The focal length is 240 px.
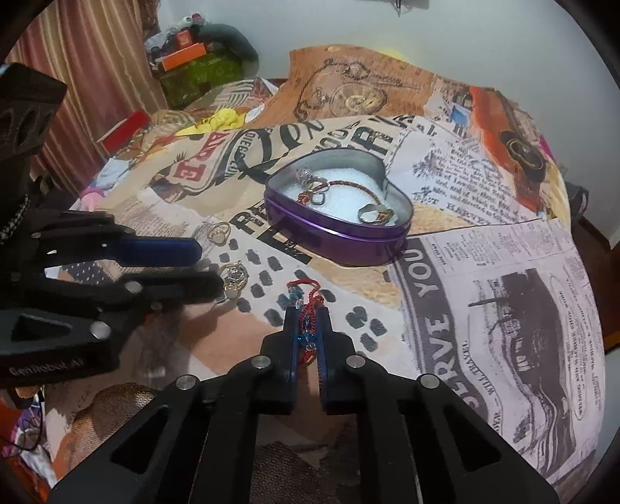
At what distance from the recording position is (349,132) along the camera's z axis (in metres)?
0.238

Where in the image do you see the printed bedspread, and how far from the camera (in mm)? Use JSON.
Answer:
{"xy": [484, 248], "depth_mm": 152}

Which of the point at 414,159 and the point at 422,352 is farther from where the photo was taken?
the point at 414,159

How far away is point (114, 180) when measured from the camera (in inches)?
22.95

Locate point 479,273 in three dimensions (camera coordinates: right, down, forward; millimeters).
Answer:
(127, 12, 137)

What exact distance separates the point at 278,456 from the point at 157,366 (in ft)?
0.256

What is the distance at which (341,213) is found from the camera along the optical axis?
0.511ft

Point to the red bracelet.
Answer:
[308, 314]

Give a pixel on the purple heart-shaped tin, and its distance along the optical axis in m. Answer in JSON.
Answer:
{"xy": [341, 233], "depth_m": 0.140}

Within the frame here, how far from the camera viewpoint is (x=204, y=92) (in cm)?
96.6

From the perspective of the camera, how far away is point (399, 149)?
22.8 cm

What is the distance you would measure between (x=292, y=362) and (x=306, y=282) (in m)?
0.067

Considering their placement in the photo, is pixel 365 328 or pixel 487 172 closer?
pixel 365 328

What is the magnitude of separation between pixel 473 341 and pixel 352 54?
0.661m

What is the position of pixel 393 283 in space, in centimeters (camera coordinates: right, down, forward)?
(5.7, 1.7, 14.3)

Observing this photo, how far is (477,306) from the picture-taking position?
123 millimetres

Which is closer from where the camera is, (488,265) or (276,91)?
(488,265)

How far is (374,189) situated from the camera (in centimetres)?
17.9

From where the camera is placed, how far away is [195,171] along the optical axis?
0.842ft

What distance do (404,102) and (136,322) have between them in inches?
20.49
